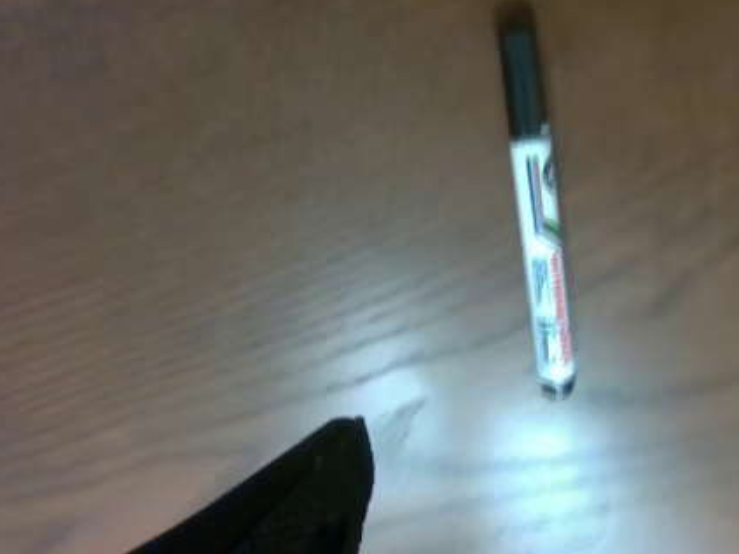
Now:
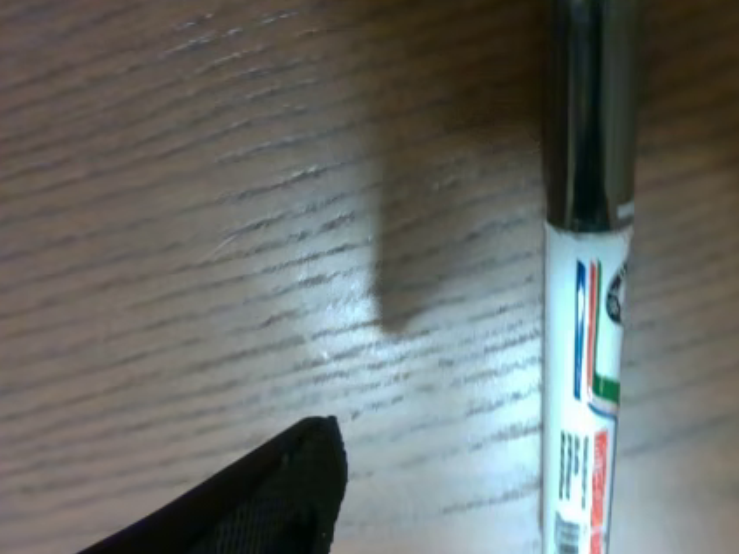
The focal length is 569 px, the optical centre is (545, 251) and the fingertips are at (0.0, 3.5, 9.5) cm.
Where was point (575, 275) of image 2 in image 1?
[525, 164]
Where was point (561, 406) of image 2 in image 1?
[529, 243]
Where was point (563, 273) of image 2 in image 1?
[520, 165]
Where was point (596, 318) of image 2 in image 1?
[539, 186]
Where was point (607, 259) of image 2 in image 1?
[540, 153]
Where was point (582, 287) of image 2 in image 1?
[529, 170]
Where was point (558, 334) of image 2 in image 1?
[521, 201]
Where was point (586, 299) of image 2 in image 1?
[532, 176]
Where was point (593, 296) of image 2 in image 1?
[535, 174]
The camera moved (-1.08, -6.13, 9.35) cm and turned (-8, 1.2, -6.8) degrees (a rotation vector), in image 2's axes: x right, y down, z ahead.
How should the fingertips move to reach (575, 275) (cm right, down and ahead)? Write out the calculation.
Match in image 1: (525, 164)
Lens distortion: small
Without the rotation = (525, 164) rotated by (8, -1.2, 6.8) degrees = (528, 78)
Shift in y = 78 - 275 = -197 px
Pixels from centre = 78 - 251 = -173 px
Depth = (focal length * move down - pixels from centre * move ahead) / shift = (569 * (-6.13) - (-173) * 9.35) / (-197) = (-3487.97 - (-1617.55)) / (-197) = -1870.42 / (-197) = 9.5 cm
Right of the camera = (x - centre x) * depth / focal length = (575 - 545) * 9.5 / 569 = 0.5 cm
Down from the camera = (y - centre y) * depth / focal length = (275 - 251) * 9.5 / 569 = 0.4 cm
Offset = (right, down, depth) - fingertips = (0.5, 0.4, 9.5) - (0.0, 3.5, 9.5) = (0.5, -3.1, 0.0) cm
Would closing now pinch that exact spot? no
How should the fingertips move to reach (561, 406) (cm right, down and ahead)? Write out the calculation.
Match in image 1: (529, 243)
Lens distortion: small
Without the rotation = (529, 243) rotated by (8, -1.2, 6.8) degrees = (523, 160)
Shift in y = 160 - 406 = -246 px
Pixels from centre = 160 - 251 = -91 px
Depth = (focal length * move down - pixels from centre * move ahead) / shift = (569 * (-6.13) - (-91) * 9.35) / (-246) = (-3487.97 - (-850.85)) / (-246) = -2637.12 / (-246) = 10.7 cm
Right of the camera = (x - centre x) * depth / focal length = (561 - 545) * 10.7 / 569 = 0.3 cm
Down from the camera = (y - centre y) * depth / focal length = (406 - 251) * 10.7 / 569 = 2.9 cm
Offset = (right, down, depth) - fingertips = (0.3, 2.9, 10.7) - (0.0, 3.5, 9.5) = (0.3, -0.6, 1.2) cm
Would closing now pinch that exact spot? maybe
